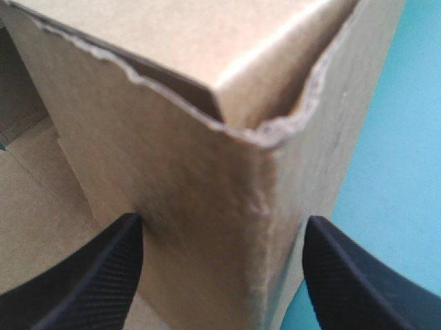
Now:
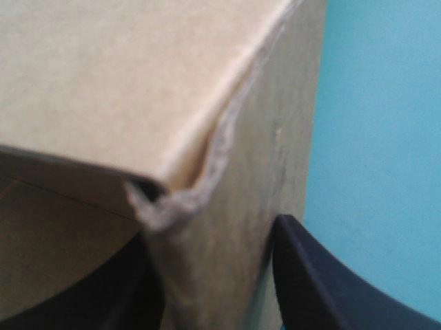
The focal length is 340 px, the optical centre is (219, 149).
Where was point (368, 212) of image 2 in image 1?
[410, 192]
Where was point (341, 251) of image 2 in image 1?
[373, 221]
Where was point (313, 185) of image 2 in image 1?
[359, 158]
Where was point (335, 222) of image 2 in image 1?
[373, 195]
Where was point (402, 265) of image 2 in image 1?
[432, 246]
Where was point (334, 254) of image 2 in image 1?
[366, 222]
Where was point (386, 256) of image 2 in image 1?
[417, 235]
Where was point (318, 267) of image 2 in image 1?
on the gripper
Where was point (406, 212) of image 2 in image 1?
out of view
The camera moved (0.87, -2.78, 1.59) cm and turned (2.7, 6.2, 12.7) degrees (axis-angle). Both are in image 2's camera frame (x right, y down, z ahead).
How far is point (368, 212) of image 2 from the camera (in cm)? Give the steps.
Match in image 1: (410, 192)
Lens distortion: small
With the camera's turn undone = (410, 192) rotated by (-2.7, -6.2, -12.7) degrees = (371, 168)
Shift in y = 168 − 212 = -44 px
Pixels from centre = 168 − 149 = 19 px
Depth = (focal length × move down − pixels from centre × move ahead) / shift = (340 × (-2.78) − 19 × 1.59) / (-44) = (-945.2 − 30.21) / (-44) = -975.41 / (-44) = 22.2 cm
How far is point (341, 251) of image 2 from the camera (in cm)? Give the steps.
Match in image 1: (373, 221)
Lens distortion: small
With the camera's turn undone = (373, 221) rotated by (-2.7, -6.2, -12.7) degrees = (345, 204)
Shift in y = 204 − 251 = -47 px
Pixels from centre = 204 − 149 = 55 px
Depth = (focal length × move down − pixels from centre × move ahead) / shift = (340 × (-2.78) − 55 × 1.59) / (-47) = (-945.2 − 87.45) / (-47) = -1032.65 / (-47) = 22.0 cm
